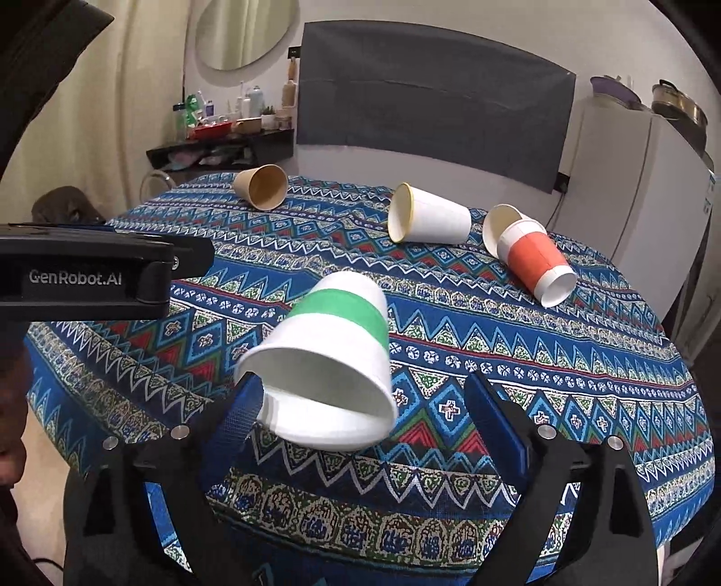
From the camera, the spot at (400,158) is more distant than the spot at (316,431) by 36.6 in.
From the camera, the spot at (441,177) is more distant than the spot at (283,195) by 25.5 in.
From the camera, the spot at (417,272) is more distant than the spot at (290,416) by 6.8 in.
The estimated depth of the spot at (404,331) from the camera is 8.5 in.
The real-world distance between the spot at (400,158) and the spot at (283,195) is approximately 32.1 in.
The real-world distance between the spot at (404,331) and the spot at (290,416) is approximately 5.0 in.
